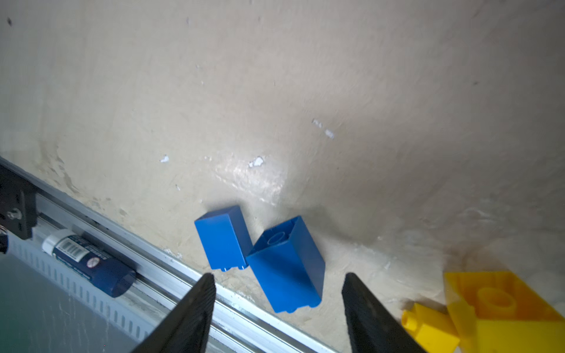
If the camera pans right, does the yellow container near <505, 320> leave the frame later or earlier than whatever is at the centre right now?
later
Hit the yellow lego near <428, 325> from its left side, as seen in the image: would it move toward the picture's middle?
no
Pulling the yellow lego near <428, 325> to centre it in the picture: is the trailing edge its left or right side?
right
